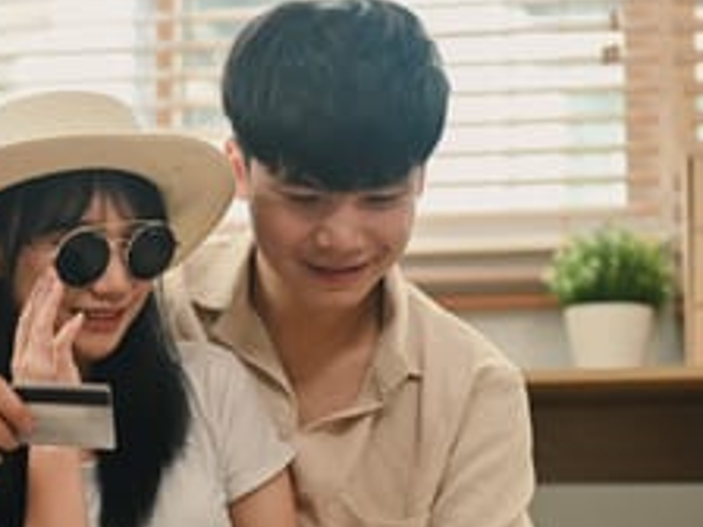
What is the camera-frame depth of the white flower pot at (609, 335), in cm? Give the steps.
Opposite edges: (564, 329), (654, 329)
True span across the line of sight ≈ 13.8 cm
Apparent span = 654 − 564 = 90 px
Focal length ≈ 2190 px
Depth = focal length × true span ÷ apparent span = 2190 × 13.8 ÷ 90 = 335.8 cm
